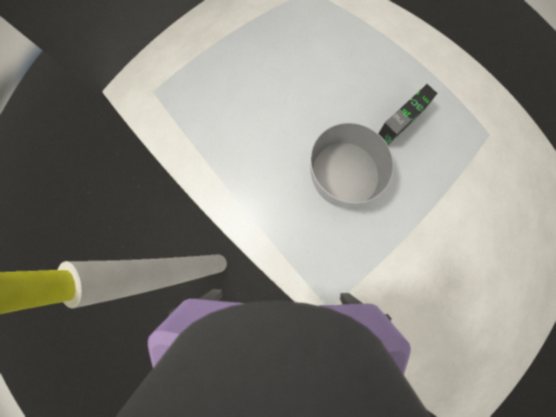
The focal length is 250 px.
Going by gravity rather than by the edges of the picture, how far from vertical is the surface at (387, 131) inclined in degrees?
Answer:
1 degree
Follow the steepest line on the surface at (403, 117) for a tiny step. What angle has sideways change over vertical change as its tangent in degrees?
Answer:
89 degrees
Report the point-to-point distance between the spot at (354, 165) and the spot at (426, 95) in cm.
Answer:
15.4 cm
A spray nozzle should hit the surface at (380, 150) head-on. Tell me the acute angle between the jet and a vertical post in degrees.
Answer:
88 degrees
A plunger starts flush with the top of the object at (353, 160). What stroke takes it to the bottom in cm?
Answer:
5.4 cm
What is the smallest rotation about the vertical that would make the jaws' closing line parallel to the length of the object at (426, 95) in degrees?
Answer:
43 degrees
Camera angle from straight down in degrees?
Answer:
11 degrees
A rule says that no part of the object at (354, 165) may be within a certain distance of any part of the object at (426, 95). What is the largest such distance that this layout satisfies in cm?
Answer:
2.6 cm
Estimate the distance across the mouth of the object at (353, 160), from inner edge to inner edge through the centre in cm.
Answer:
9.8 cm
